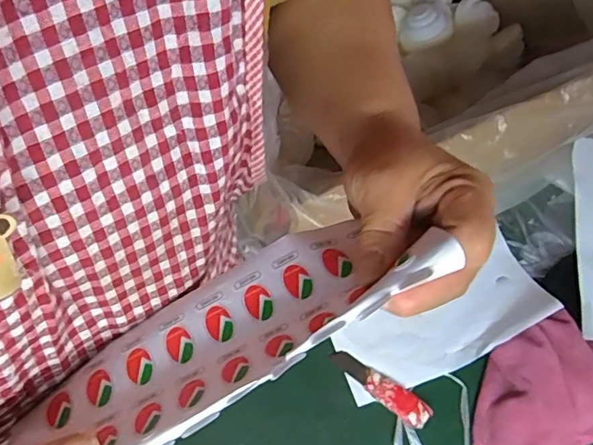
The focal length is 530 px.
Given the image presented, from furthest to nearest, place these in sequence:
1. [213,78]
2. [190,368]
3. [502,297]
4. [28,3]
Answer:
[502,297]
[190,368]
[213,78]
[28,3]

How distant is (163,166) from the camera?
0.225 metres

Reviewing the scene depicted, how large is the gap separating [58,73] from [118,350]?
0.145 m

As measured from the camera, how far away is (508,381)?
1.710 ft

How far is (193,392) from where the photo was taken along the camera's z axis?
0.233 metres

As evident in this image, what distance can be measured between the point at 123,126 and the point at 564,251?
54.1 cm

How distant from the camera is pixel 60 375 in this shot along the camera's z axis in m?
0.265

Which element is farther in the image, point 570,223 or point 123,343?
point 570,223

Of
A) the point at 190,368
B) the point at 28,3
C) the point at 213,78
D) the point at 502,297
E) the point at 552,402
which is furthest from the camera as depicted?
the point at 502,297

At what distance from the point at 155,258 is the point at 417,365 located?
0.370 m

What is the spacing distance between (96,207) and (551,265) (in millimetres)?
529

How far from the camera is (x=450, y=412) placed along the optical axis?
52.4 cm

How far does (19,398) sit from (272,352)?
0.409 ft

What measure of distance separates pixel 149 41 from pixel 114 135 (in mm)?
38

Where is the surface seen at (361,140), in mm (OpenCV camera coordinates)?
(36, -46, 297)

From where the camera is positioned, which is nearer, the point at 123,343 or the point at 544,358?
the point at 123,343

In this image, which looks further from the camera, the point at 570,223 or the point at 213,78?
the point at 570,223

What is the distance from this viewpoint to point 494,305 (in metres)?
0.567

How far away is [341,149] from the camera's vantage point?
0.336m

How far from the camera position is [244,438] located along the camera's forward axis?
0.494m

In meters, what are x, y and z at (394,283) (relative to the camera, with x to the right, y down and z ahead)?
(0.041, 0.026, 0.227)

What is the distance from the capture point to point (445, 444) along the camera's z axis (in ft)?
1.675

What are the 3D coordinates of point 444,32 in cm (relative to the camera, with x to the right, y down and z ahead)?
(24.5, -31.5, 89.2)
